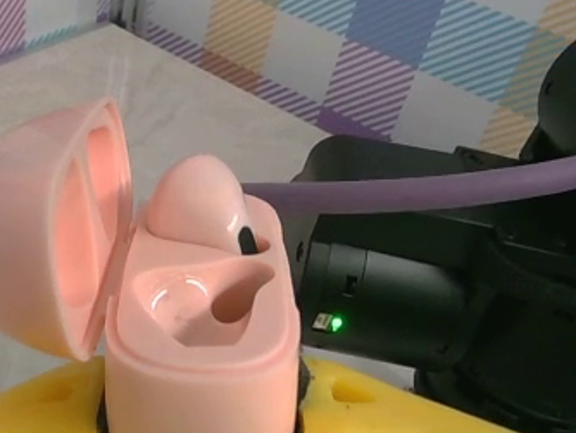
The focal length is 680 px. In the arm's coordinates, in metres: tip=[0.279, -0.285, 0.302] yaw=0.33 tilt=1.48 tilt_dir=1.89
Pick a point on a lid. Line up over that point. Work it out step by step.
Lid: at (40, 207)
Spot straight below the gripper: (202, 398)
Error right in the image ≈ -0.022 m
Error up in the image ≈ -0.006 m, after correcting for the viewing angle (in raw pixels, the point is above the landing spot)
Image right, in the arm's axes = (cos(yaw), sin(yaw)) = (cos(0.33), sin(0.33)) = (0.946, 0.324)
Image up, in the arm's axes = (-sin(yaw), cos(yaw)) = (-0.324, 0.946)
Move = error right * image right + error up * image up = -0.022 * (0.946, 0.324) + (-0.006) * (-0.324, 0.946) = (-0.019, -0.013) m
New position = tip + move = (0.279, -0.285) + (-0.019, -0.013) = (0.260, -0.298) m
Length of the move = sqrt((-0.019)^2 + (-0.013)^2) = 0.023 m
Lined up to begin with (within 0.02 m)? 0.023 >= 0.02, so no
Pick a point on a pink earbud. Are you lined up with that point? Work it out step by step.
Pink earbud: at (197, 204)
Spot straight below the gripper: (202, 398)
Error right in the image ≈ -0.005 m
Error up in the image ≈ 0.009 m
Image right, in the arm's axes = (cos(yaw), sin(yaw)) = (cos(0.33), sin(0.33)) = (0.946, 0.324)
Image up, in the arm's axes = (-sin(yaw), cos(yaw)) = (-0.324, 0.946)
Move = error right * image right + error up * image up = -0.005 * (0.946, 0.324) + 0.009 * (-0.324, 0.946) = (-0.008, 0.007) m
New position = tip + move = (0.279, -0.285) + (-0.008, 0.007) = (0.271, -0.278) m
Length of the move = sqrt((-0.008)^2 + 0.007^2) = 0.011 m
Lined up (within 0.02 m)? 0.011 < 0.02, so yes
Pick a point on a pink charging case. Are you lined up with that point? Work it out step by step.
Pink charging case: at (56, 259)
Spot straight below the gripper: (202, 398)
Error right in the image ≈ -0.020 m
Error up in the image ≈ -0.009 m, after correcting for the viewing angle (in raw pixels, the point is above the landing spot)
Image right, in the arm's axes = (cos(yaw), sin(yaw)) = (cos(0.33), sin(0.33)) = (0.946, 0.324)
Image up, in the arm's axes = (-sin(yaw), cos(yaw)) = (-0.324, 0.946)
Move = error right * image right + error up * image up = -0.020 * (0.946, 0.324) + (-0.009) * (-0.324, 0.946) = (-0.016, -0.015) m
New position = tip + move = (0.279, -0.285) + (-0.016, -0.015) = (0.263, -0.300) m
Length of the move = sqrt((-0.016)^2 + (-0.015)^2) = 0.022 m
Lined up (within 0.02 m)? 0.022 >= 0.02, so no
